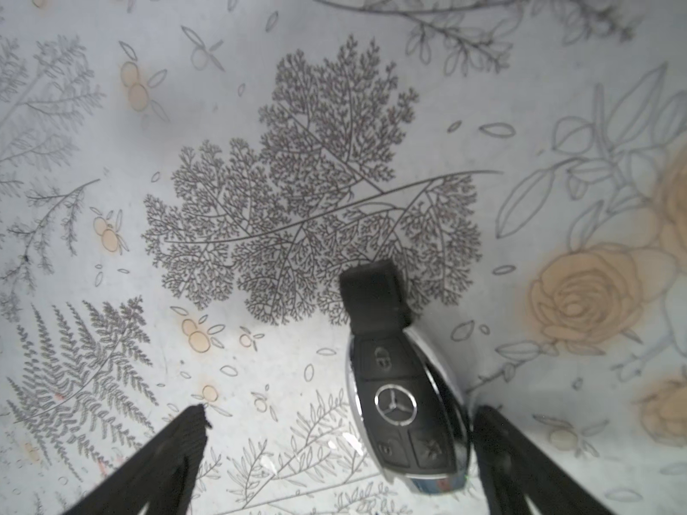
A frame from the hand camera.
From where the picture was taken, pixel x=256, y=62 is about 9 centimeters away.
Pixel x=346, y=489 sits 12 centimeters from the camera.
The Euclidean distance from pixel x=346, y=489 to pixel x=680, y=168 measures 15 centimeters.
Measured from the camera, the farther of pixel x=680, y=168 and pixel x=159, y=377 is pixel x=159, y=377.
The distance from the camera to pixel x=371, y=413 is 9 centimeters.
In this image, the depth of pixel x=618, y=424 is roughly 9 centimeters.
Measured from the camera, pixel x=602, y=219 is 8 centimeters away.
